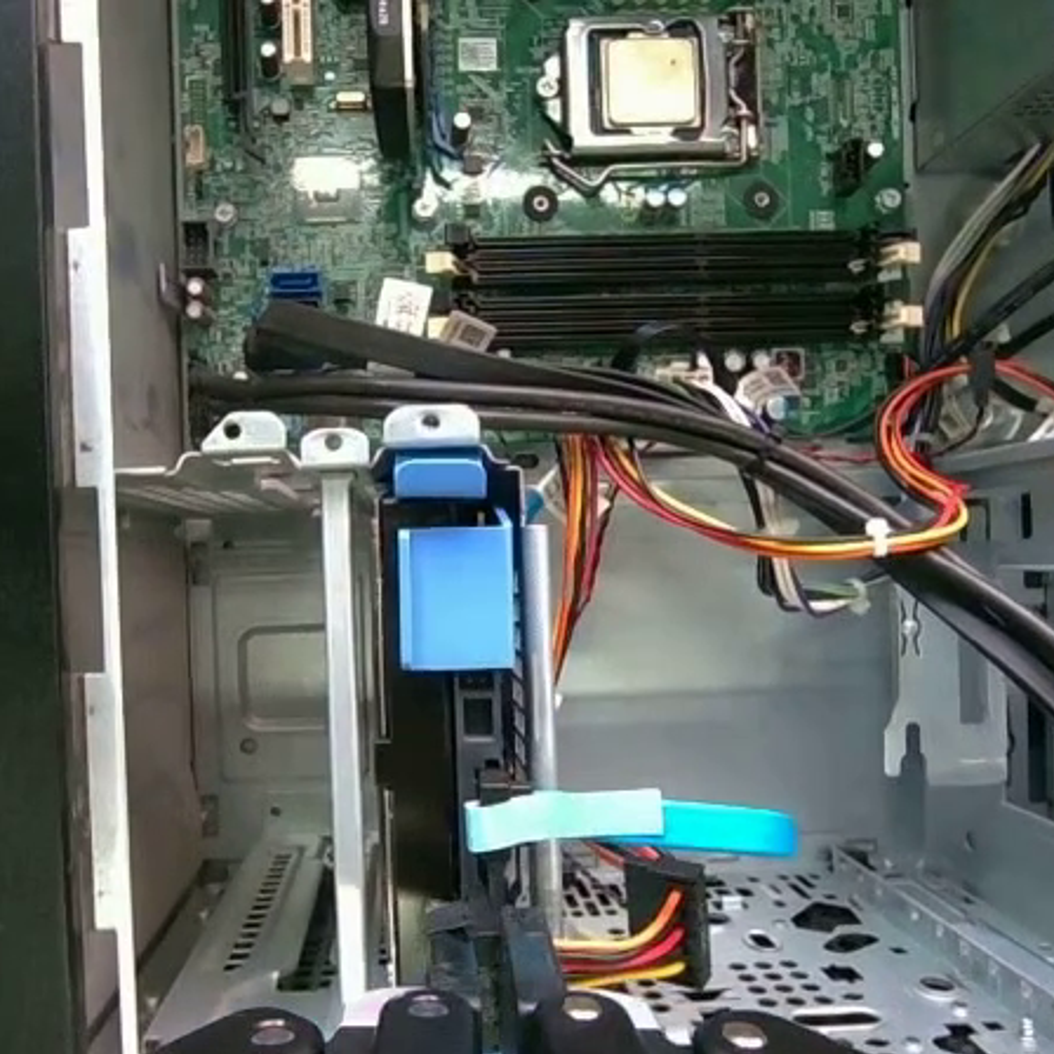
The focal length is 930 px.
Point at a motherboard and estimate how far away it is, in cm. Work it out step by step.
Position in the image: (554, 175)
Endpoints: (182, 217), (904, 217)
Size in pixels = 904 - 182 = 722 px
Real size ≈ 24.5 cm
Depth = focal length × real size / size in pixels = 930 × 24.5 / 722 = 31.6 cm
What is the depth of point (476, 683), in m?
0.176
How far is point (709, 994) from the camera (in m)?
0.238
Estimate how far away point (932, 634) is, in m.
0.273
